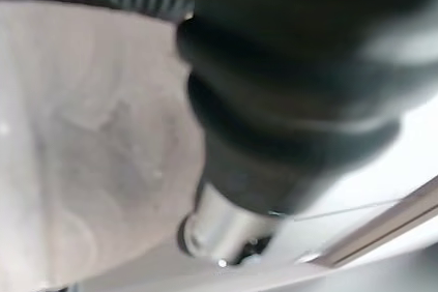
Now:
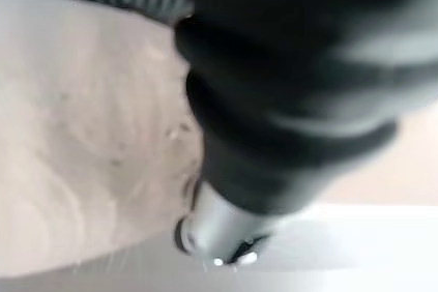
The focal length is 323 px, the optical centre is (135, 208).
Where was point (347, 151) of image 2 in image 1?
on the gripper
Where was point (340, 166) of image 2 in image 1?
on the gripper
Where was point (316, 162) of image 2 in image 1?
on the gripper
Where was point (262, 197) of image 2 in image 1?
on the gripper
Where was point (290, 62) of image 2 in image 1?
on the gripper
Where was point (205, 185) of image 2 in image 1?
on the gripper
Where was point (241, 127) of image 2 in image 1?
on the gripper
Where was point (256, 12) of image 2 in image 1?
on the gripper
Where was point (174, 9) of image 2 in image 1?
on the gripper
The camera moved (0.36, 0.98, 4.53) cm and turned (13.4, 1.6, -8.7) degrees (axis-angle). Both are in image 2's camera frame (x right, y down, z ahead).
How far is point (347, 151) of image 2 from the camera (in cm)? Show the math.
Match in image 1: it moves with the camera, so can't triangulate
Estimated depth ~ 8.3 cm
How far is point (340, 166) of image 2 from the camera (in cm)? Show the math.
Match in image 1: it moves with the camera, so can't triangulate
Estimated depth ~ 8.7 cm
